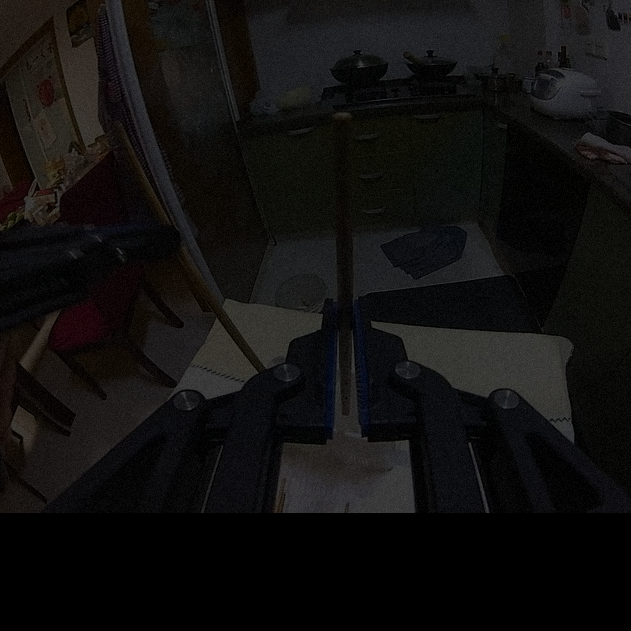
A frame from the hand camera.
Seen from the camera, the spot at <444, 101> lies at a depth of 1.35 meters.
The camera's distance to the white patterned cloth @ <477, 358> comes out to 0.42 meters.
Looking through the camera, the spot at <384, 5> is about 1.47 meters away.
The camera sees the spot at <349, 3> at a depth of 1.49 meters.
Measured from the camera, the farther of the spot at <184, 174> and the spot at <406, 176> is the spot at <406, 176>.
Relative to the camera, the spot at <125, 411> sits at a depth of 1.22 meters.
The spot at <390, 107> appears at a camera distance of 1.40 meters.
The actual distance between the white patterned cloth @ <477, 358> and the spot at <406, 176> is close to 1.37 meters.
